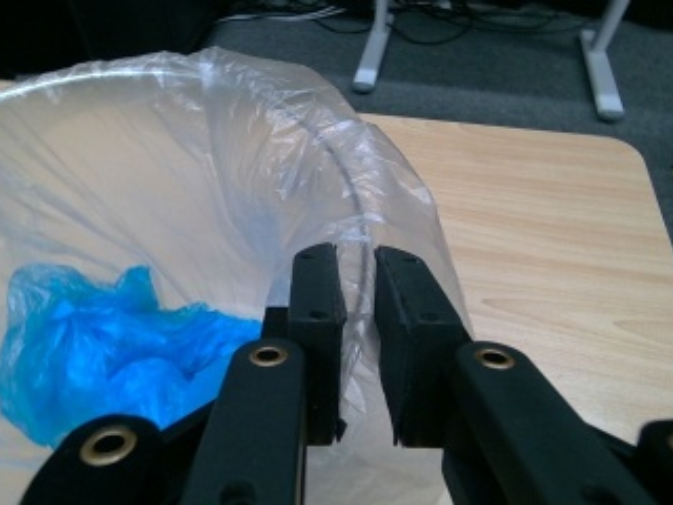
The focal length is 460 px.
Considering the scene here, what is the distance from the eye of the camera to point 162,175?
7.47 inches

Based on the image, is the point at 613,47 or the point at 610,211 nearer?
the point at 610,211

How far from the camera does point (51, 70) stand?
4.350 feet

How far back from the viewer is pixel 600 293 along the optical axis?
0.944 ft

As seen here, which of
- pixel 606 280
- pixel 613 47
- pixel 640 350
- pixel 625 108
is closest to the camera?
pixel 640 350

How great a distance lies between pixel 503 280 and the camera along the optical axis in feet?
0.96

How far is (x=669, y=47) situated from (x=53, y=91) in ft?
6.61

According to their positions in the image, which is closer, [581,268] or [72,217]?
[72,217]

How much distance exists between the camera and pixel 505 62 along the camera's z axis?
157.7 cm

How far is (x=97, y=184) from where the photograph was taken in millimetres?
189

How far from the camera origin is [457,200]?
0.34 metres

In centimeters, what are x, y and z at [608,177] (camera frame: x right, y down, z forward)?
(20.2, -5.6, 34.9)

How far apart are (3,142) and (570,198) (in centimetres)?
34.2

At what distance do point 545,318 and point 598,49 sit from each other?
5.300ft

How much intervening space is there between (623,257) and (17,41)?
5.043 feet

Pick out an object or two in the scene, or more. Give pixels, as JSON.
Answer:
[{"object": "plastic liner", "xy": [396, 211]}, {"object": "clear bin", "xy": [186, 135]}, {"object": "blue bag", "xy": [112, 348]}]

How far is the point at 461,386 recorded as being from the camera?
6.7 cm

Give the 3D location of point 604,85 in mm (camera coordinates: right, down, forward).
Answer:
(822, -514, 1435)
